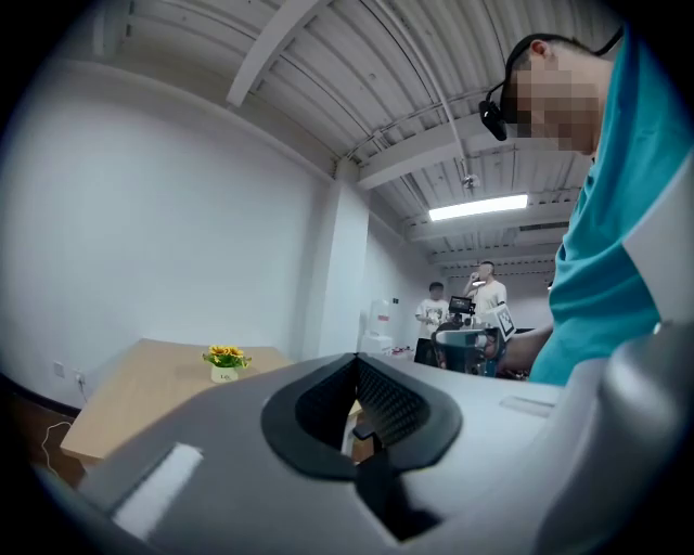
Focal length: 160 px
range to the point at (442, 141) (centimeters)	105.8
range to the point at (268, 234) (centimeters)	123.3
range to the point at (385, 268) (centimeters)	241.3
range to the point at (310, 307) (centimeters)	146.2
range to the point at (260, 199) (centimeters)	117.2
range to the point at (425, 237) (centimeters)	267.7
